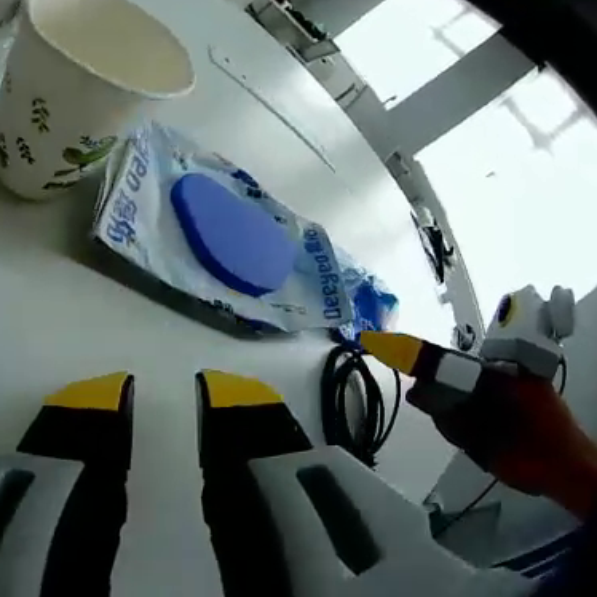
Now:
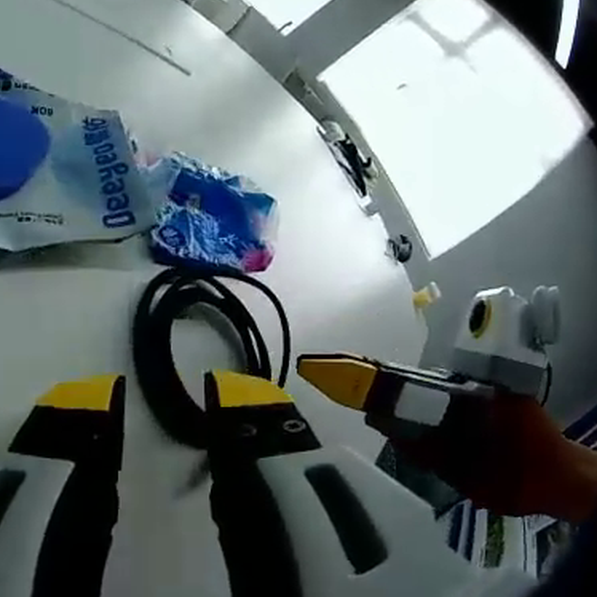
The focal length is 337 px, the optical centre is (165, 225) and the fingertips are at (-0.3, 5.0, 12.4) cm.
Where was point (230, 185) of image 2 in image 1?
[370, 284]
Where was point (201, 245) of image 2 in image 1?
[353, 329]
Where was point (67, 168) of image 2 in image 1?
[303, 272]
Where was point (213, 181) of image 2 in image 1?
[365, 281]
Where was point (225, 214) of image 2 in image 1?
[364, 304]
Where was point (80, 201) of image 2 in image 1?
[312, 298]
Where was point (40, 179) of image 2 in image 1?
[290, 279]
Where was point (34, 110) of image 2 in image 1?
[276, 219]
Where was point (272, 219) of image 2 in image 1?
[393, 313]
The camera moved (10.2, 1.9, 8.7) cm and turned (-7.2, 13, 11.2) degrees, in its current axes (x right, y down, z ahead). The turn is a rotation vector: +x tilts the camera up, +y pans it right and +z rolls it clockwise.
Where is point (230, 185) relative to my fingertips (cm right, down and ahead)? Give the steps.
In image 1: (370, 284)
Lens distortion: too large to triangulate
Estimated depth: about 27.5 cm
Right of the camera = (x - centre x) * depth / focal length = (230 - 165) * 27.5 / 337 = 5.3 cm
Down from the camera = (y - centre y) * depth / focal length = (185 - 225) * 27.5 / 337 = -3.3 cm
From the fingertips = (right, down, depth) - fingertips = (5.3, -3.3, 27.5) - (-0.3, 5.0, 12.4) = (5.6, -8.3, 15.1) cm
Would closing now pinch that exact spot? no
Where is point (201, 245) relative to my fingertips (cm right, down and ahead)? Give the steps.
In image 1: (353, 329)
Lens distortion: too large to triangulate
Estimated depth: about 23.4 cm
Right of the camera = (x - centre x) * depth / focal length = (201 - 165) * 23.4 / 337 = 2.5 cm
Down from the camera = (y - centre y) * depth / focal length = (245 - 225) * 23.4 / 337 = 1.4 cm
From the fingertips = (right, down, depth) - fingertips = (2.5, 1.4, 23.4) - (-0.3, 5.0, 12.4) = (2.8, -3.6, 11.0) cm
Would closing now pinch that exact spot? no
